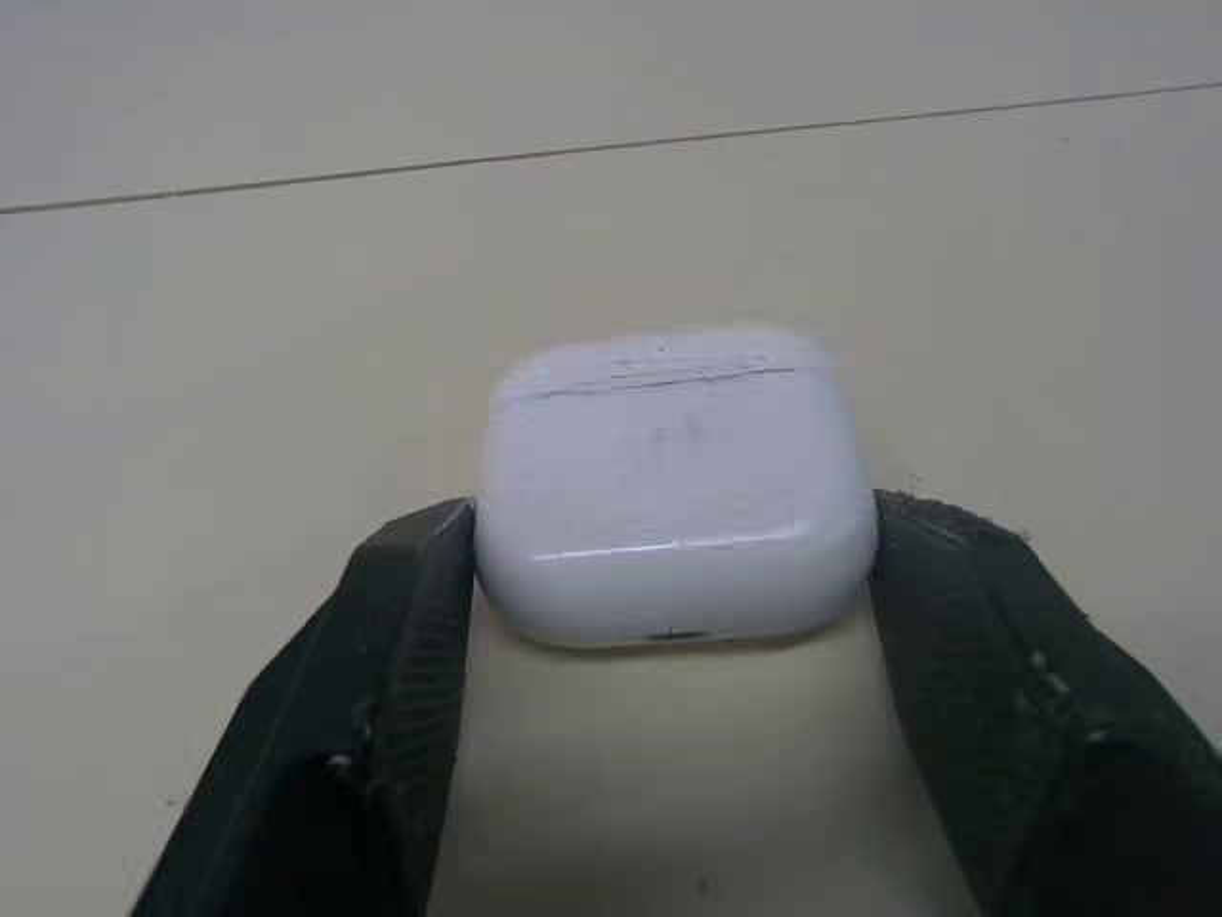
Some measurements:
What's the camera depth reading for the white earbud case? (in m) 0.090 meters
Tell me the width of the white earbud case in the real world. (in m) 0.047 meters
